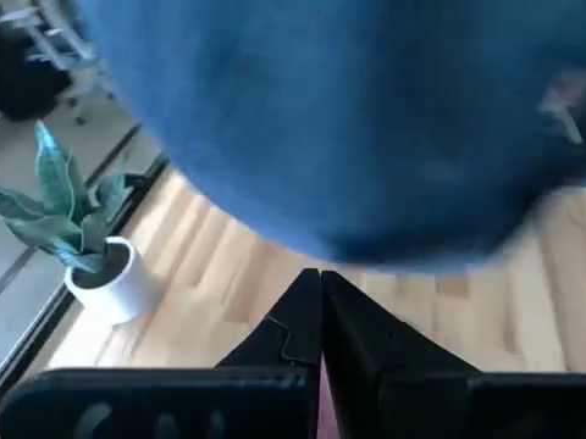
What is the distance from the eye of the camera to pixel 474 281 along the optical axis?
0.498m

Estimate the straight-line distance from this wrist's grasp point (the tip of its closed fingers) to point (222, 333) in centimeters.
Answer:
42.5

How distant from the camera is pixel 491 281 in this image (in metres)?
0.494

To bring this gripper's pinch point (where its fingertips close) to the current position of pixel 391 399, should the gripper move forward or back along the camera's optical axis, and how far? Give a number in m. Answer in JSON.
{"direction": "back", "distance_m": 0.053}

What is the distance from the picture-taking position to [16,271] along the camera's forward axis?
1994 millimetres

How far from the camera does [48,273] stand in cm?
193.7

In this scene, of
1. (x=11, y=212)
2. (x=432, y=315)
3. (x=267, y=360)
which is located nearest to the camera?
(x=267, y=360)

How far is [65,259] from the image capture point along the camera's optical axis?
18.03 inches

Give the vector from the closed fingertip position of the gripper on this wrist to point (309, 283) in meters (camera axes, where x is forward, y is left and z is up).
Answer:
(-0.014, 0.006, 0.005)

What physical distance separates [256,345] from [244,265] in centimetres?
52.0

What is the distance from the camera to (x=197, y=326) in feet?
1.701

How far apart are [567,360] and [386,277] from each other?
21.2cm

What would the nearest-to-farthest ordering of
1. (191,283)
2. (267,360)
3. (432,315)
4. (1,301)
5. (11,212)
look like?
(267,360), (11,212), (432,315), (191,283), (1,301)

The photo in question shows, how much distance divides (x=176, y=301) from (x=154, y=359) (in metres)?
0.085

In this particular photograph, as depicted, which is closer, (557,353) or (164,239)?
(557,353)

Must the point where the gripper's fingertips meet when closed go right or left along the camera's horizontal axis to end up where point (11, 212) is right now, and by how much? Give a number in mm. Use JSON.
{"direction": "left", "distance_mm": 306}

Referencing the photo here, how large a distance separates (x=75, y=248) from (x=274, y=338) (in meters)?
0.456

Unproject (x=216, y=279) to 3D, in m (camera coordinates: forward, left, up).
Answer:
(0.567, 0.110, -0.087)

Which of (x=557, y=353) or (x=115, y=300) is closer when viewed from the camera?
(x=557, y=353)

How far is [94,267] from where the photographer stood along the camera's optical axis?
0.489 meters

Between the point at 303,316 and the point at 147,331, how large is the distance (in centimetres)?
50.7

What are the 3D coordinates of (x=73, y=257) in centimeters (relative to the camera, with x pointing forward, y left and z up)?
(45.9, 25.7, -4.5)

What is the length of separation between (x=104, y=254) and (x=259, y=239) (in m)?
0.219

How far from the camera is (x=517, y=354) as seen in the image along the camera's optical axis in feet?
1.396

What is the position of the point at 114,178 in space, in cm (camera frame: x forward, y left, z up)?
(46.5, 21.2, 4.8)

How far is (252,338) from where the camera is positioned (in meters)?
0.067

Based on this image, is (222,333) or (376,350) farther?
(222,333)
